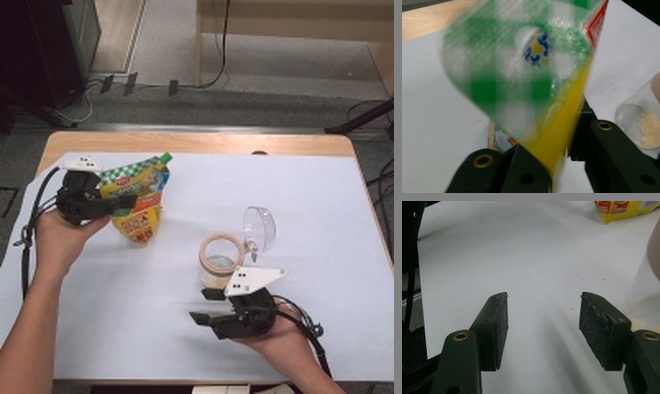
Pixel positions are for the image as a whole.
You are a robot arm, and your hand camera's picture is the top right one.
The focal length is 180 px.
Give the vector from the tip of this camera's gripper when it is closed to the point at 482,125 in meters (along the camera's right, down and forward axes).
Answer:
(-0.075, 0.033, 0.101)

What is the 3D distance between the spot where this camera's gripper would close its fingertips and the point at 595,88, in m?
0.192

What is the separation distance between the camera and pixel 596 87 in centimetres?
28.2

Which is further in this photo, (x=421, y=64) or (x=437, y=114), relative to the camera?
(x=421, y=64)

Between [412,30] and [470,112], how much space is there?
6.61 inches

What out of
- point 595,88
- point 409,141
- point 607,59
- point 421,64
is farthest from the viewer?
point 607,59

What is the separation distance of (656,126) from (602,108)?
74mm

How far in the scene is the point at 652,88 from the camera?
190 mm

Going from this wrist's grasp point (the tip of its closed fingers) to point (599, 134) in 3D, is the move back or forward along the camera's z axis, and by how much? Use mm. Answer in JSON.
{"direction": "back", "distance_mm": 43}

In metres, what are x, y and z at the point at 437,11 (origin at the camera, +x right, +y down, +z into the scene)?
(-0.163, -0.150, 0.318)

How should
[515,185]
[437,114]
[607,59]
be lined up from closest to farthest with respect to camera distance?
[515,185] → [437,114] → [607,59]

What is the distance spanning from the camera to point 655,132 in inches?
8.27

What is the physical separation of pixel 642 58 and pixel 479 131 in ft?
1.150

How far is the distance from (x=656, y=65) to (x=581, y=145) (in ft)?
1.213

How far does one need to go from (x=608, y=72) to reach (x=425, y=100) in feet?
0.934

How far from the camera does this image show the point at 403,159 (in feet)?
0.588

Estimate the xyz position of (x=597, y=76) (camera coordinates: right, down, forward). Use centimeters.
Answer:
(11.5, -3.4, 29.5)

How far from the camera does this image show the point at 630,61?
0.337 metres

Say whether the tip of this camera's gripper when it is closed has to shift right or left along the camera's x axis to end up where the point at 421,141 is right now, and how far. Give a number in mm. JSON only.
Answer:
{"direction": "left", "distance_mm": 132}

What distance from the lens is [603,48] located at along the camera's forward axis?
344 millimetres

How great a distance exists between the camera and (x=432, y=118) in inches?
8.08

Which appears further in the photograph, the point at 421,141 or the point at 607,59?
the point at 607,59

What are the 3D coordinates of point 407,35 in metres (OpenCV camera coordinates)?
(-0.179, -0.089, 0.266)

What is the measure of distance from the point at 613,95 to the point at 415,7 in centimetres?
36.3

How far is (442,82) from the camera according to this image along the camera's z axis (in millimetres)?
232

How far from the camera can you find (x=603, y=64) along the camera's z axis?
316 millimetres

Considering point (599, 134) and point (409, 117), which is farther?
point (409, 117)
